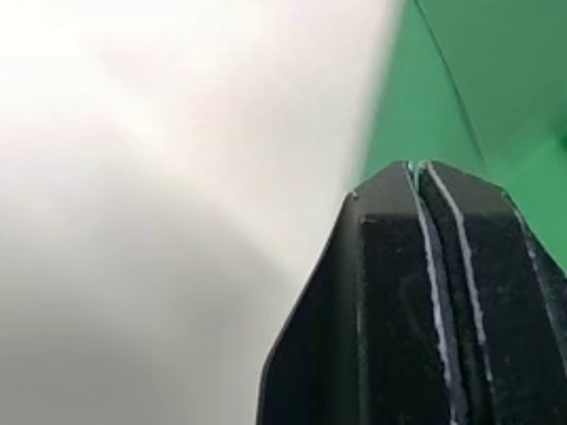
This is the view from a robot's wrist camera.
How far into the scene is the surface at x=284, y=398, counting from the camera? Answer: 0.067 m
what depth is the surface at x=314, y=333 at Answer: 0.071 m
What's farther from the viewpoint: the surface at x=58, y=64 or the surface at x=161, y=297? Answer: the surface at x=58, y=64
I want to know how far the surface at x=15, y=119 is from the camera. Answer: 0.181 m
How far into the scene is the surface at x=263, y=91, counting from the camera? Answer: 0.191 m
